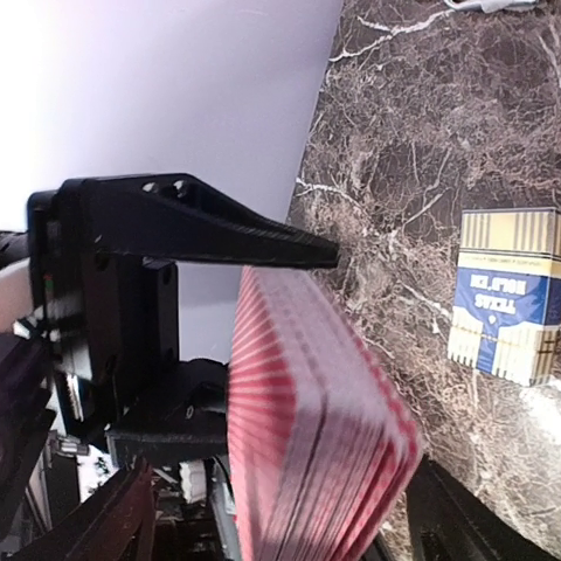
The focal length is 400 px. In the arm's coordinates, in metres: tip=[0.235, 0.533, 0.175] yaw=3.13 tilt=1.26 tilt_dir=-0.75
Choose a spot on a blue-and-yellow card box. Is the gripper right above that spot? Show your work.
Blue-and-yellow card box: pixel (513, 260)
Going straight down, the gripper lands at: (282, 484)
Offset right in the picture ≈ -0.020 m (as if seen from straight overhead; perspective puts the point's pixel right of the landing spot)
Offset up in the picture ≈ 0.084 m
Picture right, in the arm's axes = (cos(yaw), sin(yaw)) = (cos(3.13), sin(3.13)) = (-1.000, 0.012)
Picture up, in the arm's axes = (-sin(yaw), cos(yaw)) = (-0.012, -1.000)
Move = offset right × picture right + offset up × picture up = -0.020 × (-1.000, 0.012) + 0.084 × (-0.012, -1.000) = (0.019, -0.084) m
New position = tip + move = (0.235, 0.533) + (0.019, -0.084) = (0.254, 0.449) m
Length of the move = √(0.019² + (-0.084)²) = 0.086 m
Lined up (within 0.02 m)? 0.086 ≥ 0.02, so no
